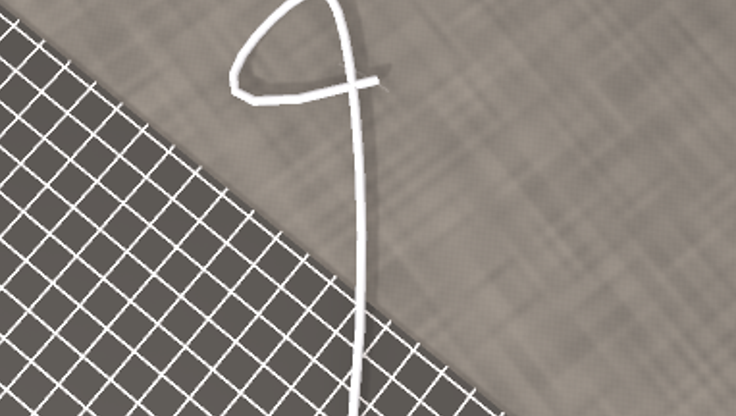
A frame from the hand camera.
Query: What is the true 3D distance from the surface at [14, 141] to the surface at [392, 374] in metres? Number only.
Result: 0.148
Query: What is the true 3D distance from the surface at [299, 106] to the surface at [91, 397] in metres? Number only.
Result: 0.120
Query: What is the true 3D distance from the surface at [503, 264] to the surface at [313, 118] in metres? Number only.
Result: 0.081
Query: From the camera, how far is the surface at [313, 118] in metres? Number only.
Result: 0.294
